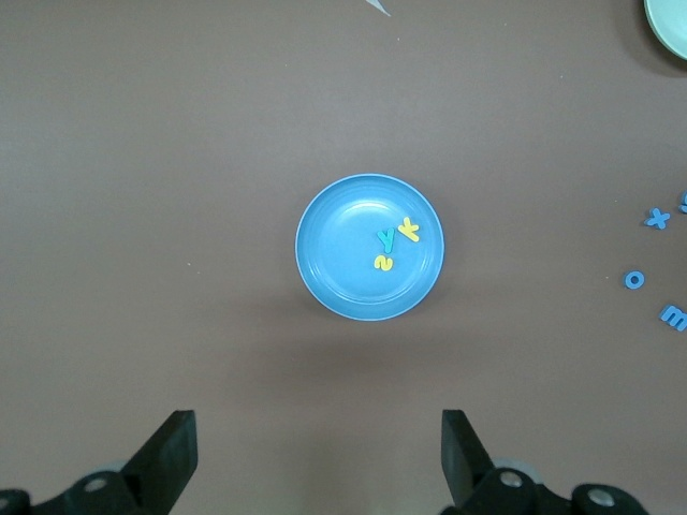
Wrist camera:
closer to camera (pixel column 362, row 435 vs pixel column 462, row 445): pixel column 462, row 445
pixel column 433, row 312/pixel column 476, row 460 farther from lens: pixel column 433, row 312
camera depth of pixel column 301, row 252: 56.1 centimeters
